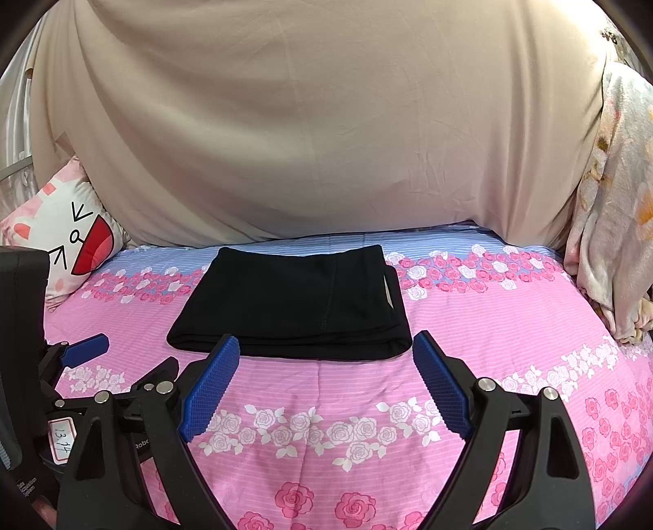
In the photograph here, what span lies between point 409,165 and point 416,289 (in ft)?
0.66

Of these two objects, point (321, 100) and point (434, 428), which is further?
point (321, 100)

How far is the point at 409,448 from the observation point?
0.18 meters

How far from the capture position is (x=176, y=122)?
319 mm

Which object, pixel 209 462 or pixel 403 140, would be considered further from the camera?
pixel 403 140

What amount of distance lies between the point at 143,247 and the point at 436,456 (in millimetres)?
802

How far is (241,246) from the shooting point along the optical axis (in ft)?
1.82

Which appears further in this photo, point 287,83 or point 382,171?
point 382,171

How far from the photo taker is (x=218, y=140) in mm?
344

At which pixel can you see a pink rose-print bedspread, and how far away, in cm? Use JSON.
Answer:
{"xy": [367, 408], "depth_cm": 23.0}

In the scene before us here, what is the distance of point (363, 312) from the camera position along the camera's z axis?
0.28 meters

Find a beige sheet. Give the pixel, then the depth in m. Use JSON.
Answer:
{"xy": [306, 122], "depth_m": 0.330}

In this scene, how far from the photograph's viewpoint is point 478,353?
26.6 cm

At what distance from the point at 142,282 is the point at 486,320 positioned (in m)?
0.67

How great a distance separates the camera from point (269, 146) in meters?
0.35

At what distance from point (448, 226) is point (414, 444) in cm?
45.6

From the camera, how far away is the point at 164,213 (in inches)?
19.28

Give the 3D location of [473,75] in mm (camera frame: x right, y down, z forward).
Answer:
(233, -299, 259)

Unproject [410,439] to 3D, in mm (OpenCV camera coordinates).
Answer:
(84, 171, 193)
